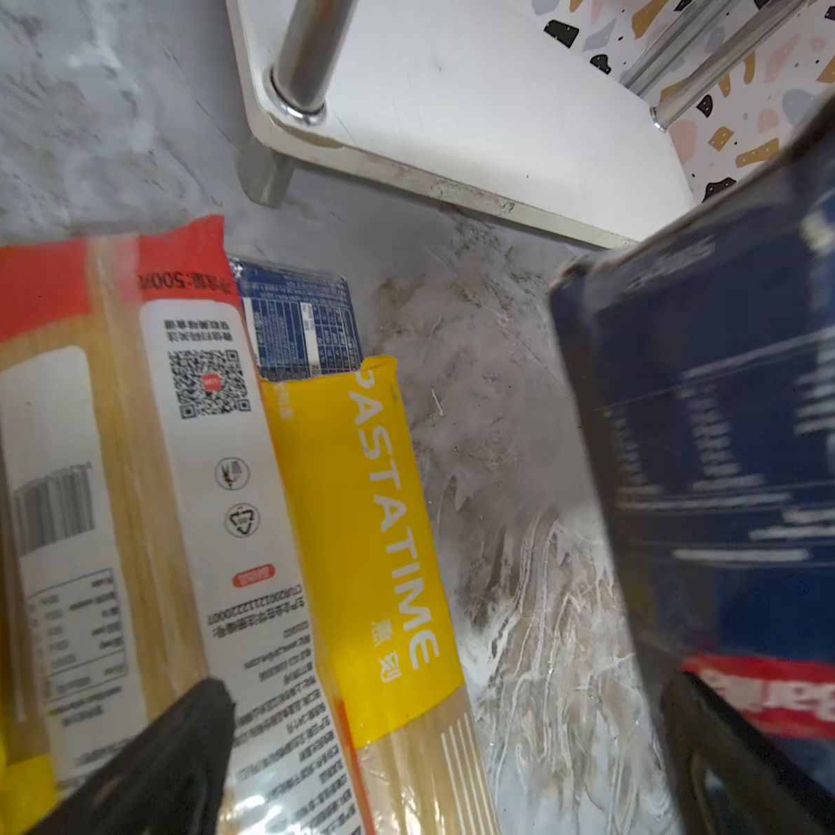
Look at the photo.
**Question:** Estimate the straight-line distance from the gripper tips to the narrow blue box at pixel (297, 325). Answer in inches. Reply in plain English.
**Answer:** The gap is 7 inches.

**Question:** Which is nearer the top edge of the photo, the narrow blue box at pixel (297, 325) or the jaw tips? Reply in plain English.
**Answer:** The narrow blue box at pixel (297, 325) is closer to the top edge than the jaw tips.

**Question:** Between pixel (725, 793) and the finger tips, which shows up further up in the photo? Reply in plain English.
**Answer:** In the photo, the finger tips appear further up.

